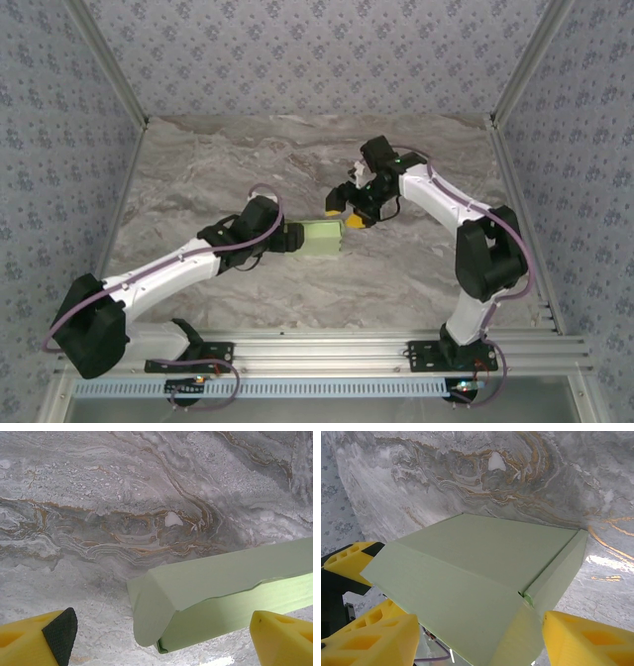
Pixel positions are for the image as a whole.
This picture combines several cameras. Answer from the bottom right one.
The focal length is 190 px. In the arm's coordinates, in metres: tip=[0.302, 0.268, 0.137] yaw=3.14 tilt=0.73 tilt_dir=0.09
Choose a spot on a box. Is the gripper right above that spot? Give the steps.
Box: at (477, 587)
Where the gripper would land: (483, 617)
Error right in the image ≈ -0.016 m
Error up in the image ≈ 0.002 m
Image right, in the arm's axes = (cos(yaw), sin(yaw)) = (cos(3.14), sin(3.14)) = (-1.000, 0.002)
Image up, in the arm's axes = (-sin(yaw), cos(yaw)) = (-0.002, -1.000)
Move = error right * image right + error up * image up = -0.016 * (-1.000, 0.002) + 0.002 * (-0.002, -1.000) = (0.016, -0.002) m
New position = tip + move = (0.302, 0.268) + (0.016, -0.002) = (0.318, 0.266) m
Length of the move = sqrt(0.016^2 + (-0.002)^2) = 0.016 m
Lined up (within 0.02 m)? 0.016 < 0.02, so yes
